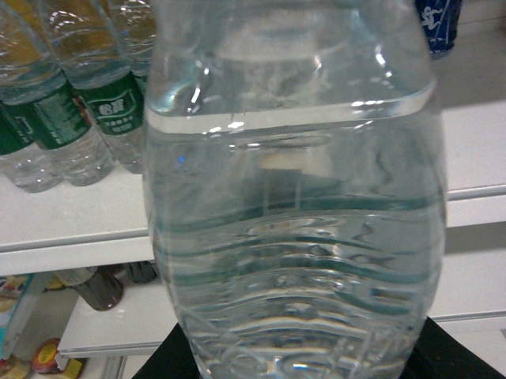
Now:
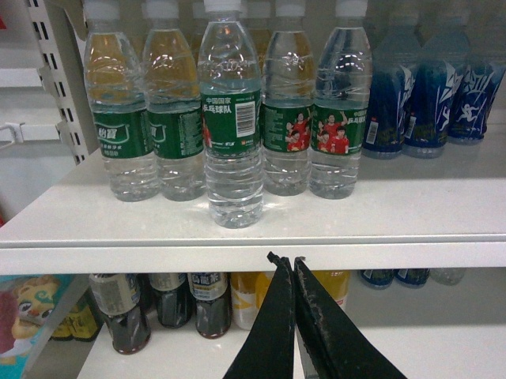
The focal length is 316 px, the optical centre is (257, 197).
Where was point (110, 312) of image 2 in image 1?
[70, 283]
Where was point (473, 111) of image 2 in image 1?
[435, 15]
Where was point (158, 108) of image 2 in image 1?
[7, 99]
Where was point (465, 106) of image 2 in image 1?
[425, 9]
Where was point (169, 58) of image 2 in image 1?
out of view
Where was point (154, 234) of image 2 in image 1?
[47, 231]
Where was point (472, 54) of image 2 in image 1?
out of view
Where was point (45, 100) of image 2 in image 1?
out of view
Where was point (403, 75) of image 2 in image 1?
out of view
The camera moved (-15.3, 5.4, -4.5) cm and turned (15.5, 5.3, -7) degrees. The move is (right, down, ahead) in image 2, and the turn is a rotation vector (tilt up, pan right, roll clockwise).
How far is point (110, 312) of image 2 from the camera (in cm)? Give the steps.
In image 1: (70, 283)
Lens distortion: small
Corrected for the turn = (70, 283) rotated by (-15.5, -5.3, 7) degrees = (-14, 363)
Shift in x = -14 - 110 = -124 px
Pixels from centre = -14 - 257 = -271 px
Depth = (focal length * move right - pixels from centre * move ahead) / shift = (316 * (-15.3) - (-271) * (-4.5)) / (-124) = (-4834.8 - 1219.5) / (-124) = -6054.3 / (-124) = 48.8 cm
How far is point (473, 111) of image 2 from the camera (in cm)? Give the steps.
In image 1: (435, 15)
Lens distortion: small
Corrected for the turn = (435, 15) rotated by (-15.5, -5.3, 7) degrees = (397, 138)
Shift in x = 397 - 473 = -76 px
Pixels from centre = 397 - 257 = 140 px
Depth = (focal length * move right - pixels from centre * move ahead) / shift = (316 * (-15.3) - 140 * (-4.5)) / (-76) = (-4834.8 - (-630)) / (-76) = -4204.8 / (-76) = 55.3 cm
